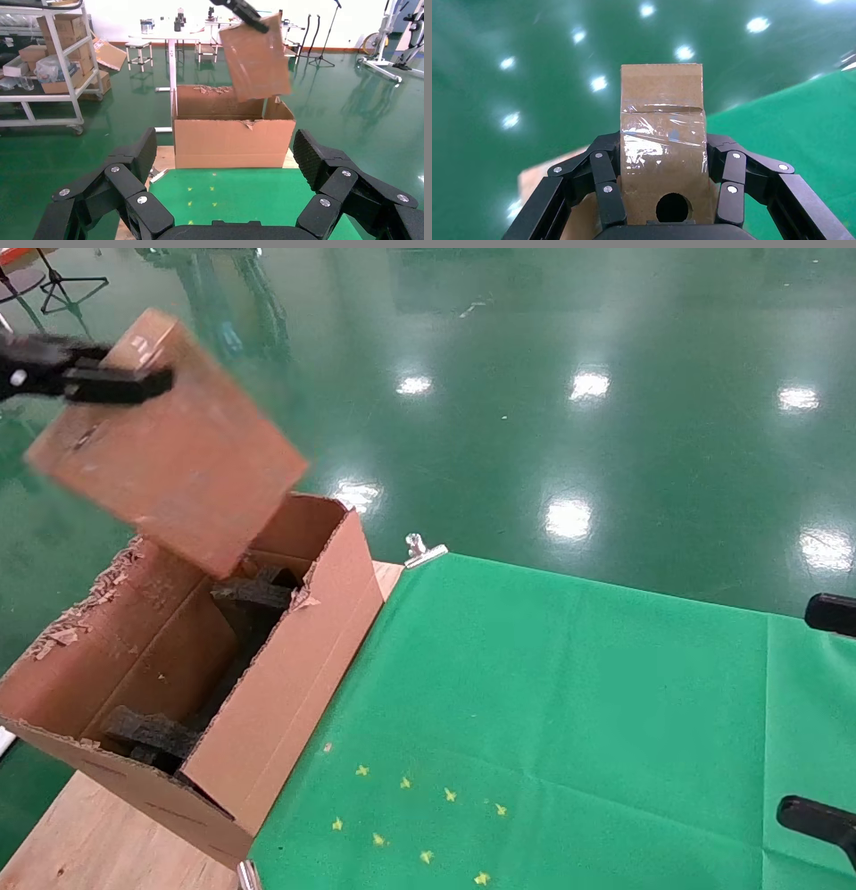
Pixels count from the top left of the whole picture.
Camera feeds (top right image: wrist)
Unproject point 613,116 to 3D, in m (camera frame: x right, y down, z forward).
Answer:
(-0.095, -0.020, 0.674)

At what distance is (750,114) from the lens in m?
0.61

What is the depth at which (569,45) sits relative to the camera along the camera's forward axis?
2.694 ft

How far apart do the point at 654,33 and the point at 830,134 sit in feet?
2.05

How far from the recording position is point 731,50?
0.73 metres

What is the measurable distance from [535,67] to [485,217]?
1.663 ft

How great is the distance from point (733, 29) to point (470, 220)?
100.7 cm

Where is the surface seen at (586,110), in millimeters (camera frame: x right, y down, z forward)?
(-184, -41, 693)

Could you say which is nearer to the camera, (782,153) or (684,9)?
(782,153)

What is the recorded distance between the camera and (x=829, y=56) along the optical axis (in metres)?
0.68

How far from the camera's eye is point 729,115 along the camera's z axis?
62.0 centimetres

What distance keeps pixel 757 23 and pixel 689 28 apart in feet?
0.80

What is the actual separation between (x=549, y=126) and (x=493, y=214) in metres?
0.28

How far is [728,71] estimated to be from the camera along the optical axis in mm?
695

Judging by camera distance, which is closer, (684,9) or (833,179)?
(833,179)

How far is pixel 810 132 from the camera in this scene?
22.67 inches

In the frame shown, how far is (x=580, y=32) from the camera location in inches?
33.24

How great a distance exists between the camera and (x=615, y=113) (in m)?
0.68

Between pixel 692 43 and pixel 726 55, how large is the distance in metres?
0.12

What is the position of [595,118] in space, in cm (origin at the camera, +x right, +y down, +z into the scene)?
(-15.2, -1.4, 67.7)

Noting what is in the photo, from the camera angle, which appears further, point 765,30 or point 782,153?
point 765,30
